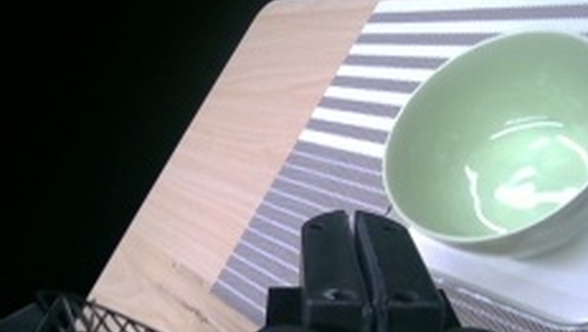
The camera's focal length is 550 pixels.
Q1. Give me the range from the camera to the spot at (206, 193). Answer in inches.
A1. around 21.2 inches

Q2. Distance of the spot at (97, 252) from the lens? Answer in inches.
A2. around 48.9 inches

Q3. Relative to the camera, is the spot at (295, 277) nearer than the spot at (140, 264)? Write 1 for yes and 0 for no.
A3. 1

